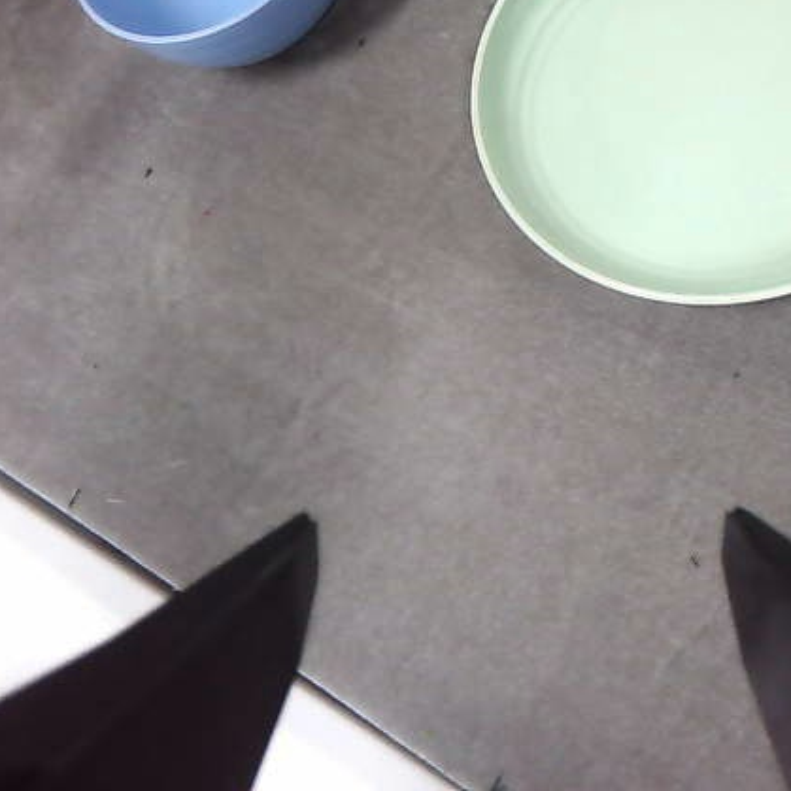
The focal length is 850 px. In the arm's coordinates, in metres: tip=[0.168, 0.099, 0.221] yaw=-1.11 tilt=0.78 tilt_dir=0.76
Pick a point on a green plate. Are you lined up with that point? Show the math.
Green plate: at (733, 87)
Where the gripper would land if lowered vertically: (673, 615)
Offset right in the picture ~ 0.038 m
Offset up in the picture ~ 0.211 m
Picture right, in the arm's axes = (cos(yaw), sin(yaw)) = (cos(-1.11), sin(-1.11)) = (0.445, -0.896)
Picture up, in the arm's axes = (-sin(yaw), cos(yaw)) = (0.896, 0.445)
Move = offset right * picture right + offset up * picture up = 0.038 * (0.445, -0.896) + 0.211 * (0.896, 0.445) = (0.206, 0.060) m
Target = tip + move = (0.168, 0.099) + (0.206, 0.060) = (0.374, 0.159) m
Length of the move = sqrt(0.206**2 + 0.060**2) = 0.215 m
Lined up (within 0.02 m)? 0.215 >= 0.02, so no
